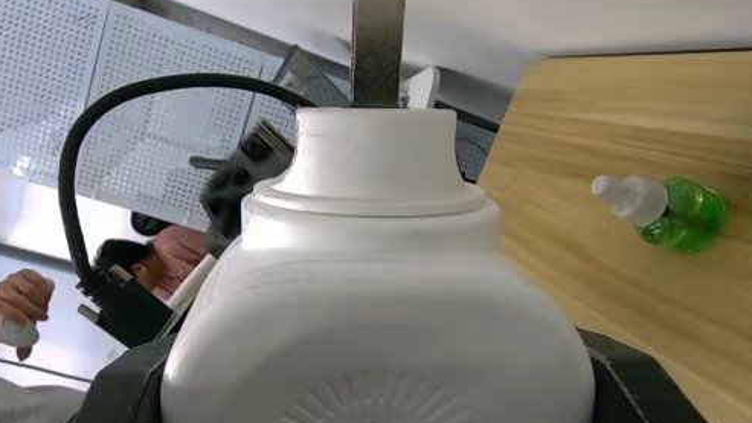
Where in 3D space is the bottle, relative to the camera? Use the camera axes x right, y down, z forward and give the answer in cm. (21.8, -3.9, 35.2)
